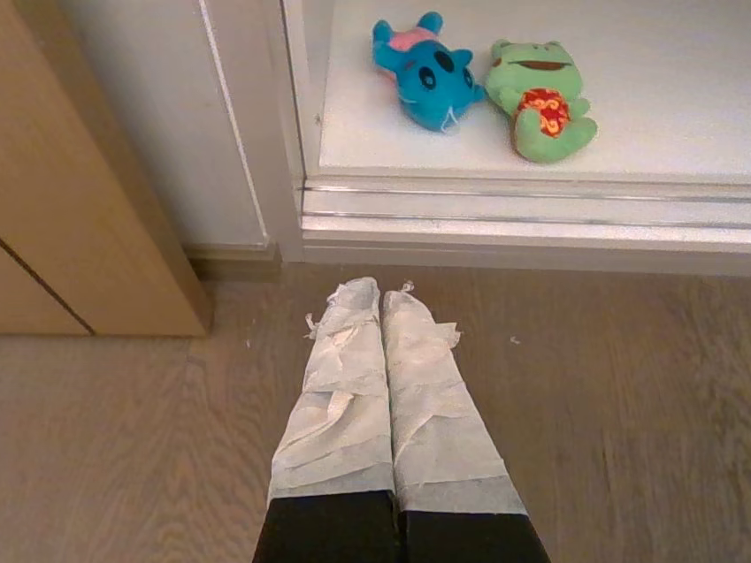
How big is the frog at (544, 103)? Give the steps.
True span ≈ 17.7 cm
Edge pixels: (513, 42), (570, 154)
Span in the image = √((570 - 513)² + (154 - 42)²) = 126 px
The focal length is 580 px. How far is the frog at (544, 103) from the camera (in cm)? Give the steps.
Depth = focal length × true span / span in the image = 580 × 17.7 / 126 = 81.5 cm
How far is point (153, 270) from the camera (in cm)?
62.4
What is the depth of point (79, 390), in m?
0.791
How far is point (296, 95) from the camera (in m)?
0.700
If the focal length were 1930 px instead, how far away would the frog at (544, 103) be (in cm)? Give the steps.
Depth = focal length × true span / span in the image = 1930 × 17.7 / 126 = 271.1 cm
